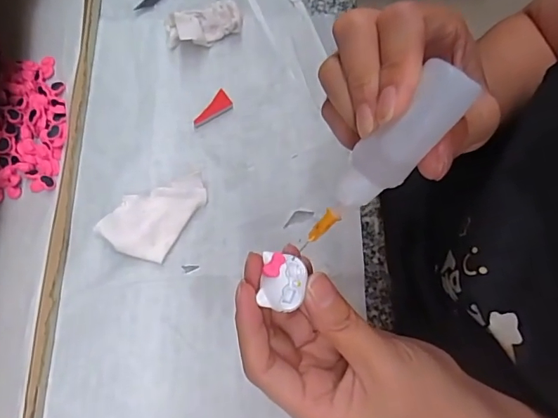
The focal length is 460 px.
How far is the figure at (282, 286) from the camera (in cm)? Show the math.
Endpoints: (282, 252), (282, 313)
Real size ≈ 2.7 cm
Size in the image = 313 - 252 = 61 px
Distance = focal length * real size / size in the image = 460 * 2.7 / 61 = 20.4 cm
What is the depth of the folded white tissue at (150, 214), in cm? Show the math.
Endpoints: (197, 175), (125, 255)
Real size ≈ 7.5 cm
Size in the image = sqrt((197 - 125)^2 + (255 - 175)^2) = 108 px
Distance = focal length * real size / size in the image = 460 * 7.5 / 108 = 31.9 cm
